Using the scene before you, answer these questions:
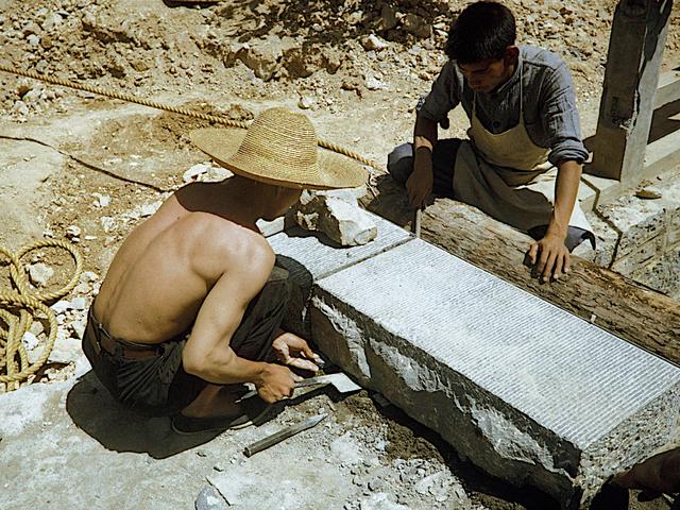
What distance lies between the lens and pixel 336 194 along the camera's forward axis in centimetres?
431

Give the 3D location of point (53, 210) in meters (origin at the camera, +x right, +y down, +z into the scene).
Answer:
(-1.99, -0.31, 5.20)

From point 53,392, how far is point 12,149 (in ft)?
9.98

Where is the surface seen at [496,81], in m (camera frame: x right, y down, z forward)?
(0.79, -0.87, 3.75)

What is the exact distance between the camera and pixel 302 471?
3055 millimetres

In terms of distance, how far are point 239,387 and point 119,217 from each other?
7.50ft

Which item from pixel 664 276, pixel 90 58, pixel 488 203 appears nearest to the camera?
pixel 488 203

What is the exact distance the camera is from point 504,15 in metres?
3.53

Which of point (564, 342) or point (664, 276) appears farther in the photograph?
point (664, 276)

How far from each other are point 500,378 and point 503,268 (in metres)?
0.94

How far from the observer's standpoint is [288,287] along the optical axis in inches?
128

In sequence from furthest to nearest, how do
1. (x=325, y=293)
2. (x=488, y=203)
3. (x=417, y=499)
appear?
1. (x=488, y=203)
2. (x=325, y=293)
3. (x=417, y=499)

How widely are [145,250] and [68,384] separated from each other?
41.0 inches

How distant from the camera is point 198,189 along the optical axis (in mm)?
3047

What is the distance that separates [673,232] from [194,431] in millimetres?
3670

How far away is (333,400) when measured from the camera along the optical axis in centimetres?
344

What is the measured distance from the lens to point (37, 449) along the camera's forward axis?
3.20m

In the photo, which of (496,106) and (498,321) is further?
(496,106)

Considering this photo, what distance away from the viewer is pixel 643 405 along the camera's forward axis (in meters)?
2.69

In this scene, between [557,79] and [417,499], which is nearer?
[417,499]

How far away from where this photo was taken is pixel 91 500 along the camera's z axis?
9.64ft

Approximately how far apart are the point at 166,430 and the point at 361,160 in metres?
2.38

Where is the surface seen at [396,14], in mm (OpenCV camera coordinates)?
(572, -2421, 7527)
